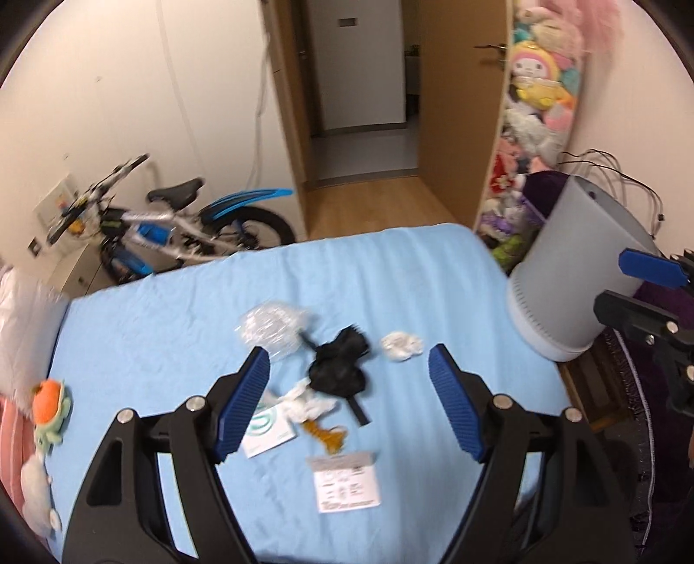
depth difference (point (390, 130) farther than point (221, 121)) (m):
1.73
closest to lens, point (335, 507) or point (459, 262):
point (335, 507)
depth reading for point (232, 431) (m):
0.07
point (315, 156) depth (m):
2.19
